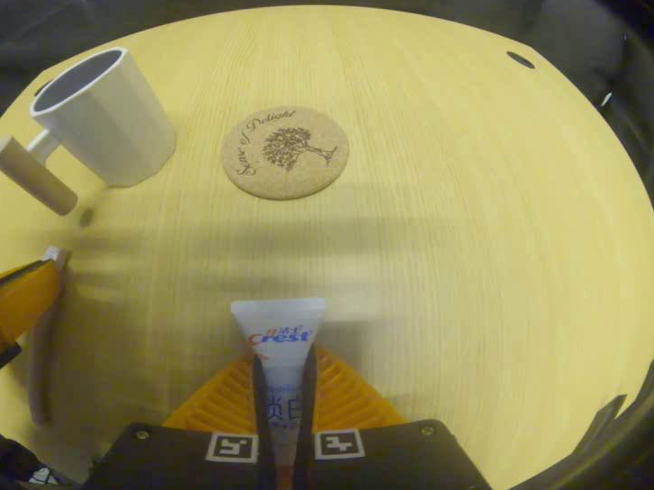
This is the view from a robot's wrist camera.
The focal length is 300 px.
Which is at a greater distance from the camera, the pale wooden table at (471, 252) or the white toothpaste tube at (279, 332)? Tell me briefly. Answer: Looks like the pale wooden table.
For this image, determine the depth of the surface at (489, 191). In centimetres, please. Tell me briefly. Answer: Around 17.6 centimetres.
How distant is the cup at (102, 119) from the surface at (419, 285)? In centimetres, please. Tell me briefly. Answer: It comes to 19.1 centimetres.
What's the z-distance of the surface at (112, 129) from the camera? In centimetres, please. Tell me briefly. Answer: Around 11.6 centimetres.
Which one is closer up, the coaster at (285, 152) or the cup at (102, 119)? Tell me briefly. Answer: The nearer one is the cup.
